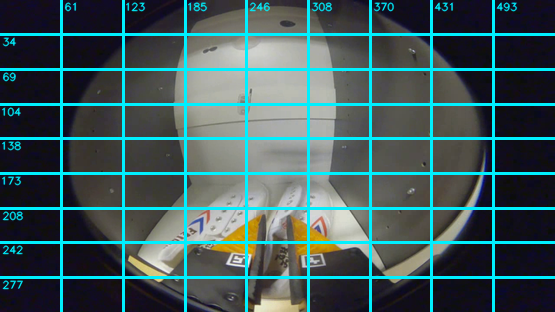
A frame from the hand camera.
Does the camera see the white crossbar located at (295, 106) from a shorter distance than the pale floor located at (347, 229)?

no

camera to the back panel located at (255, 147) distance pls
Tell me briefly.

Somewhere near 26.9 cm.

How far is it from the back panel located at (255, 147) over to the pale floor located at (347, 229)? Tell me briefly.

That's roughly 22.5 cm.

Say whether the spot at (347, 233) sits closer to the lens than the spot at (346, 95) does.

yes

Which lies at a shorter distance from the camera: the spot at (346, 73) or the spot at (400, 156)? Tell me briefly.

The spot at (400, 156) sits closer.

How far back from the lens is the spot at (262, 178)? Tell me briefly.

I'd say 29.9 cm.

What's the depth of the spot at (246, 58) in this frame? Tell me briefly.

The camera is 19.9 cm from the spot at (246, 58).

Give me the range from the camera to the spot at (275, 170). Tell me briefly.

It's roughly 29.3 cm from the lens.

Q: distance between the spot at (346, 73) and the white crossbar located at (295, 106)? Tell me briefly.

About 11.9 cm, straight-line.

